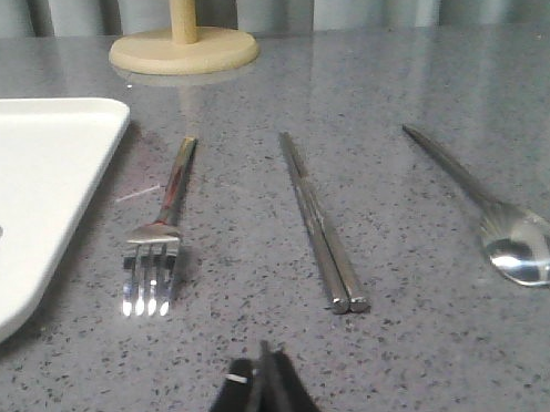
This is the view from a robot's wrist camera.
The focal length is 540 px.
How far are the pincers' tips from the silver fork at <151, 259>?
I'd put it at 13.7 cm.

Does the tray at <1, 174> sit on the left-hand side of the gripper in this picture?
Yes

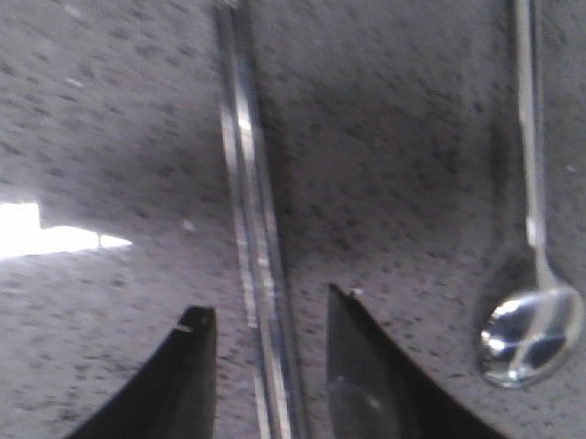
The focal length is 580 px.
How far are the pincers' tips from the spoon at <531, 332>?
I'd put it at 11.8 cm.

